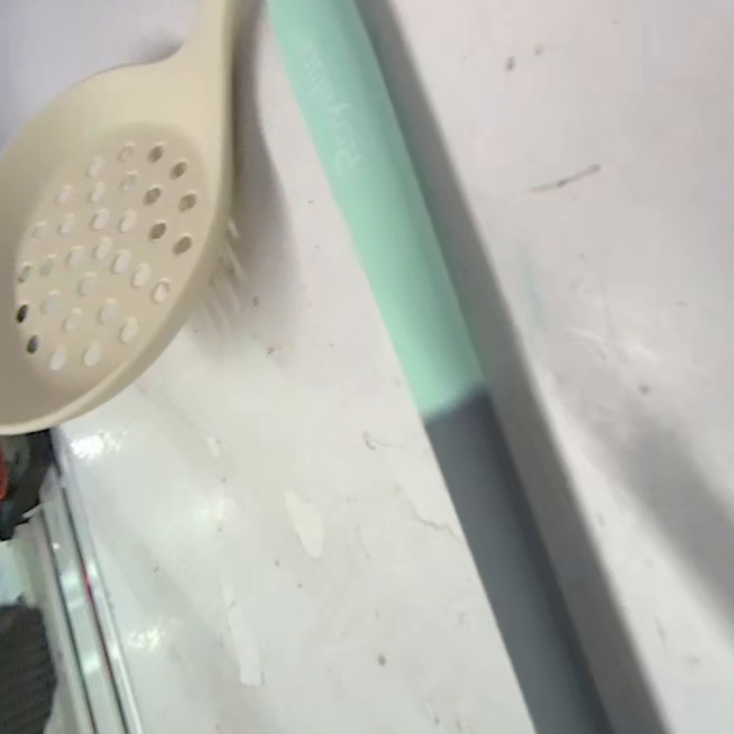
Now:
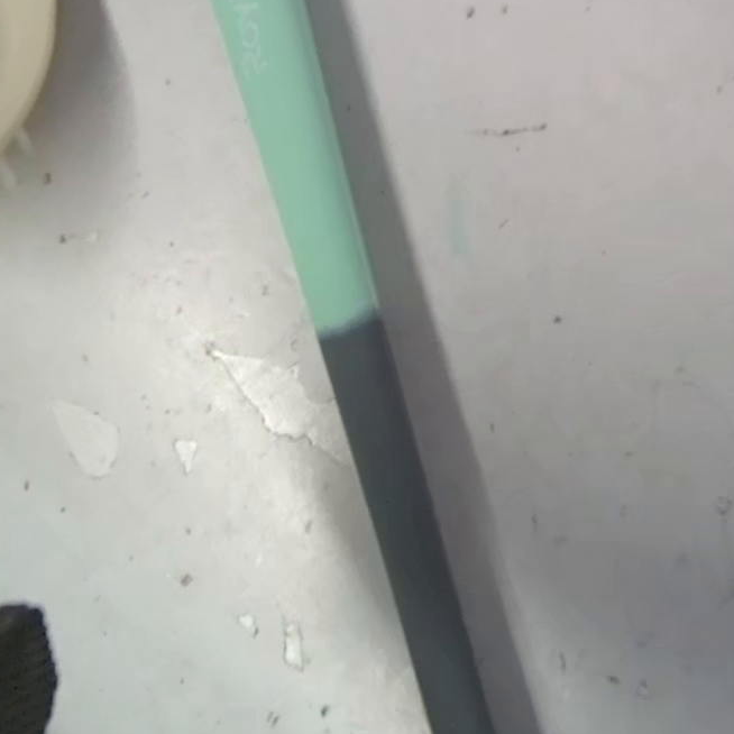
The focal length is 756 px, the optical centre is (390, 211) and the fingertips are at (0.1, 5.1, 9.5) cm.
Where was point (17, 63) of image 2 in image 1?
[208, 214]
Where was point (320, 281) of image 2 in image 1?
[416, 371]
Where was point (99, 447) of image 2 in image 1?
[312, 531]
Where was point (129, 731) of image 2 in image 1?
out of view
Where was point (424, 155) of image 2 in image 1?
[498, 225]
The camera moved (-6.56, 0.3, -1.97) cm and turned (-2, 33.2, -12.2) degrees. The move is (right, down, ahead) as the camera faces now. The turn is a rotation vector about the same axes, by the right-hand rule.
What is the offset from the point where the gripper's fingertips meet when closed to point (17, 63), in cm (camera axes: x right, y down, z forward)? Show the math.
Same point in image 1: (208, 214)
Lens distortion: small
With the camera's turn undone = (208, 214) rotated by (2, -33.2, 12.2) degrees = (-400, 67)
Shift in x = -400 − 17 = -417 px
Pixels from centre = -400 − 390 = -790 px
Depth = (focal length × move right − pixels from centre × move ahead) ÷ shift = (756 × (-6.56) − (-790) × (-1.97)) ÷ (-417) = (-4959.36 − 1556.3) ÷ (-417) = -6515.66 ÷ (-417) = 15.6 cm
Right of the camera ≈ -7.7 cm
Down from the camera ≈ -2.8 cm
Offset = (right, down, depth) − fingertips = (-7.7, -2.8, 15.6) − (0.1, 5.1, 9.5) = (-7.8, -7.9, 6.1) cm
Is that point where the fingertips would close? no
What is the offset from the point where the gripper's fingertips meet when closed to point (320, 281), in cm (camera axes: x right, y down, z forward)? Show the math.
Same point in image 1: (416, 371)
Lens distortion: small
With the camera's turn undone = (416, 371) rotated by (2, -33.2, 12.2) degrees = (-104, 319)
Shift in x = -104 − 320 = -424 px
Pixels from centre = -104 − 390 = -494 px
Depth = (focal length × move right − pixels from centre × move ahead) ÷ shift = (756 × (-6.56) − (-494) × (-1.97)) ÷ (-424) = (-4959.36 − 973.18) ÷ (-424) = -5932.54 ÷ (-424) = 14.0 cm
Right of the camera = (x − centre x) × depth ÷ focal length = (320 − 390) × 14.0 ÷ 756 = -1.3 cm
Down from the camera = (y − centre y) × depth ÷ focal length = (281 − 211) × 14.0 ÷ 756 = 1.3 cm
Offset = (right, down, depth) − fingertips = (-1.3, 1.3, 14.0) − (0.1, 5.1, 9.5) = (-1.4, -3.8, 4.5) cm
Is that point where the fingertips would close? no
